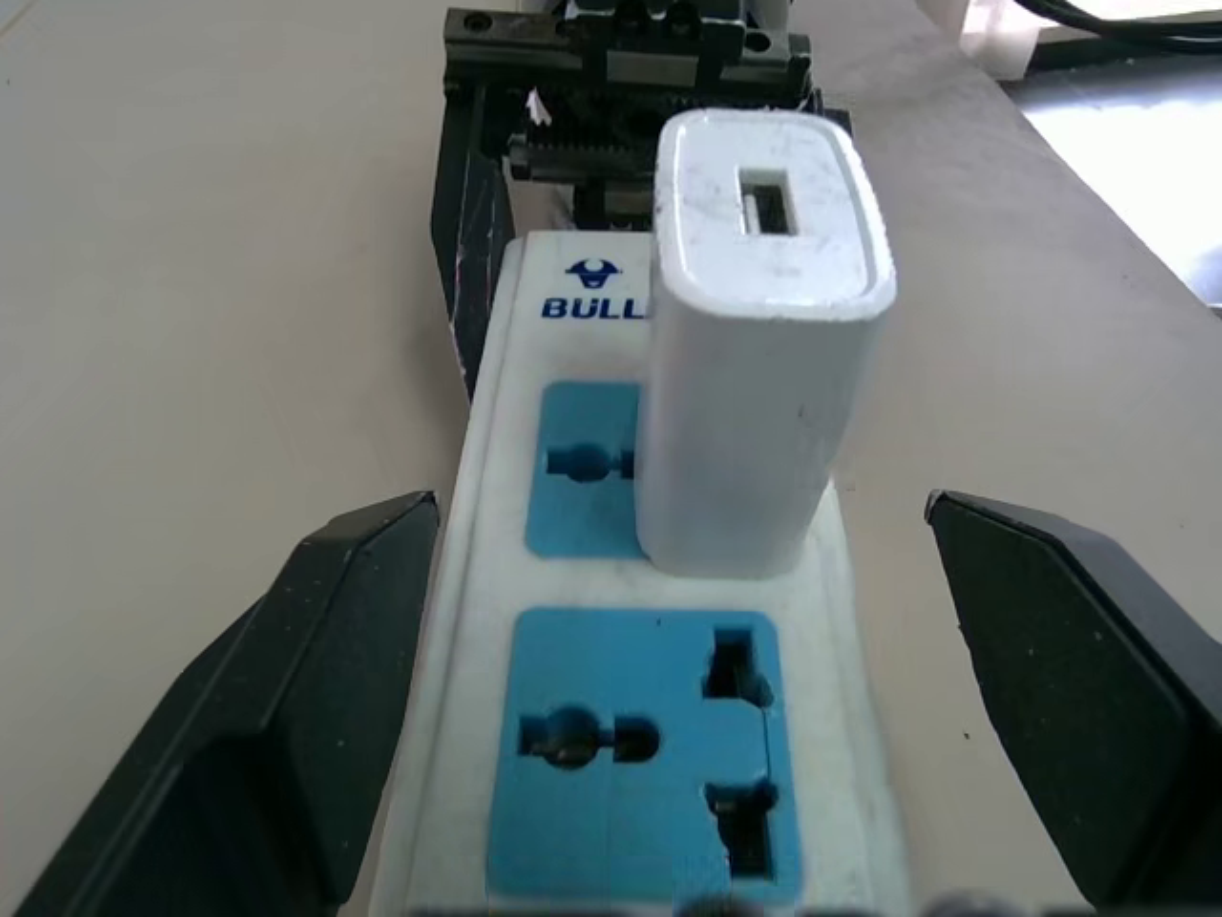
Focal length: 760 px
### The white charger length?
~6 cm

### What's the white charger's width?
~2 cm

